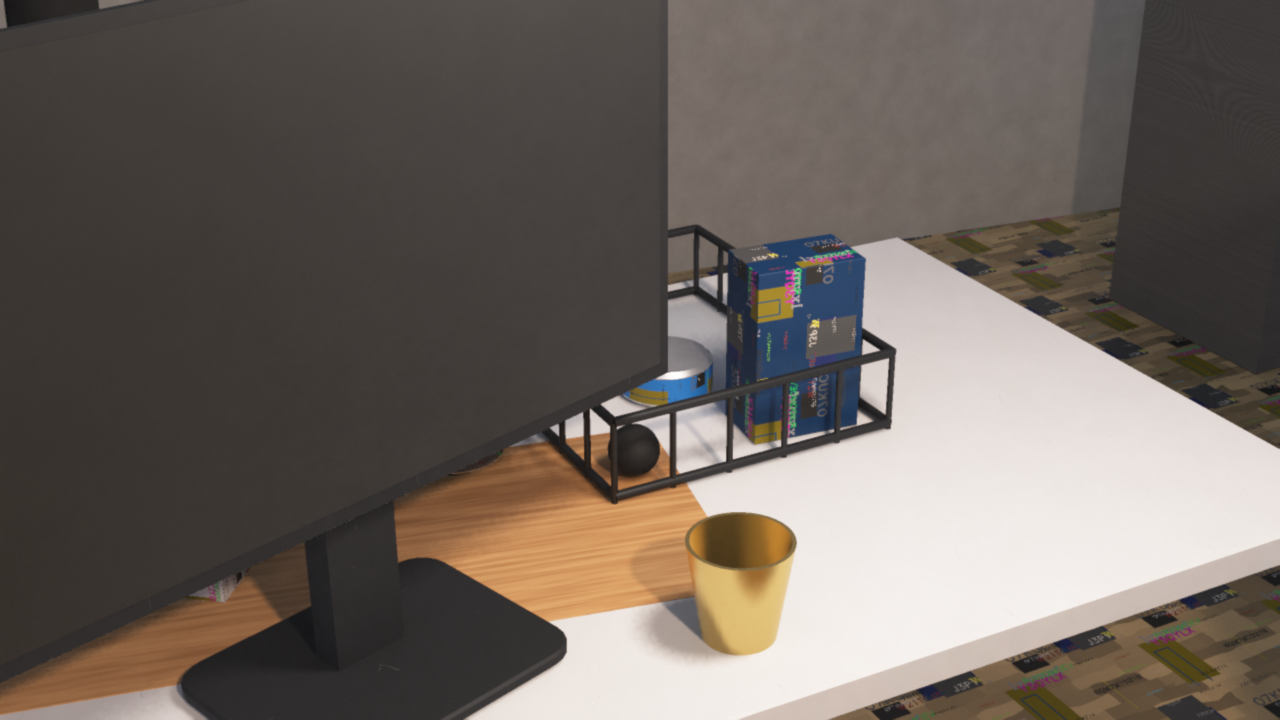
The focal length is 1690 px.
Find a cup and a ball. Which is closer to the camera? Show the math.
Cup: at (740, 594), depth ~ 112.1 cm
Ball: at (636, 449), depth ~ 135.1 cm
Depths: 112.1 < 135.1
Closer: cup
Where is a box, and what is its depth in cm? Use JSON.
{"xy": [793, 332], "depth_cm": 139.1}
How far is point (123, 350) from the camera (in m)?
0.914
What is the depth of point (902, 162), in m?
4.099
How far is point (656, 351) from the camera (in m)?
1.247
